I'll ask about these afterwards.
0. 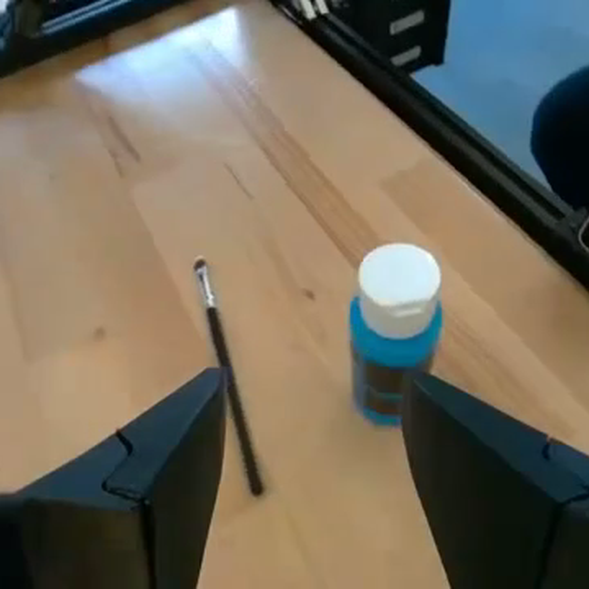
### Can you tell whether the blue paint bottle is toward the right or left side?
right

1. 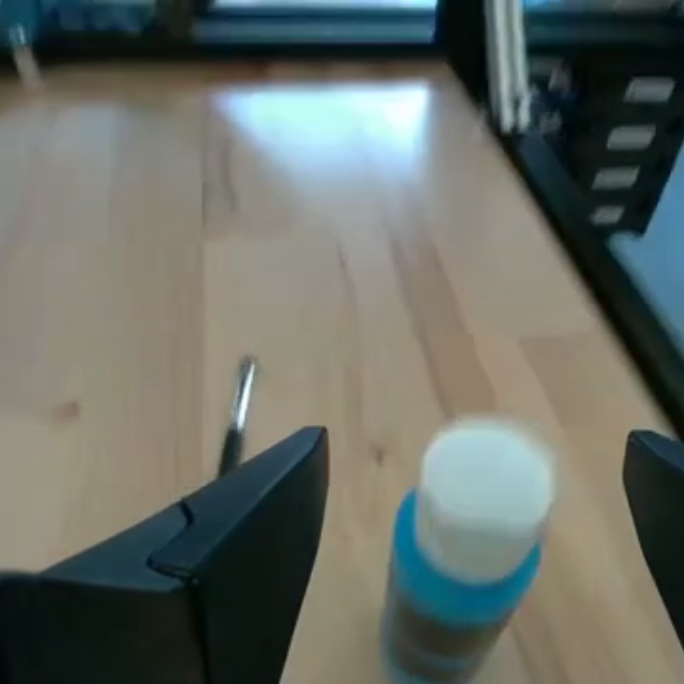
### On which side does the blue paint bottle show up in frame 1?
right

